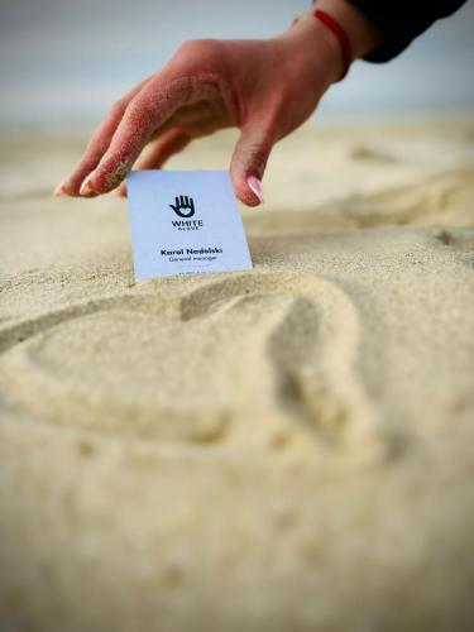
1. I'm about to grab the white business card at (185, 223). How wide is it? [millimeters]
51
2. Please report the distance between the lens and the white business card at (185, 223). [millimeters]
369
